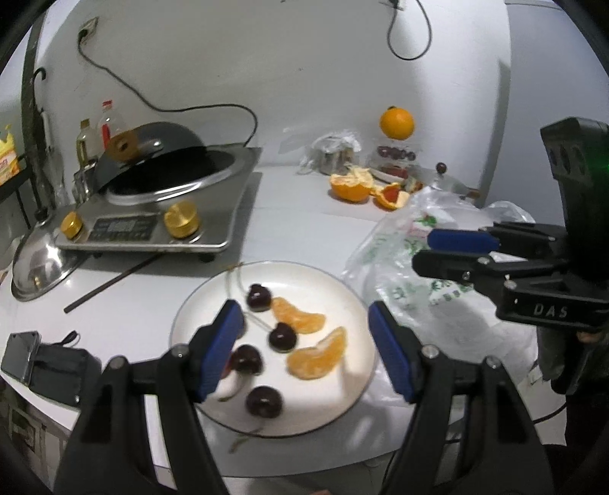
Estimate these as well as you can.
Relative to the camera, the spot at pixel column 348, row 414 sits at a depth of 16 centimeters.
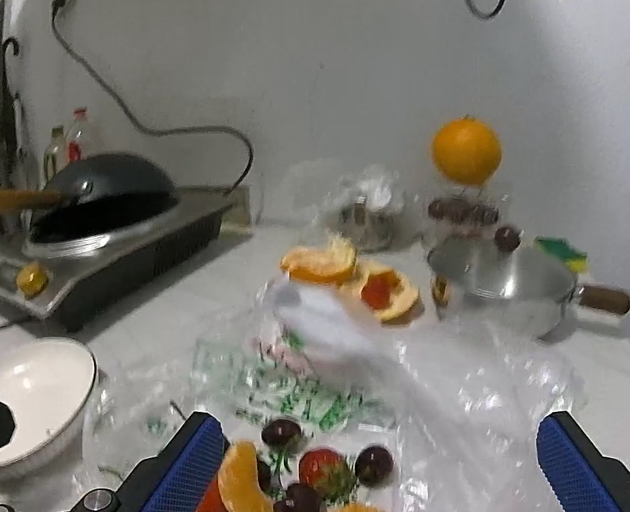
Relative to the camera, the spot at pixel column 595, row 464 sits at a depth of 7 centimeters.
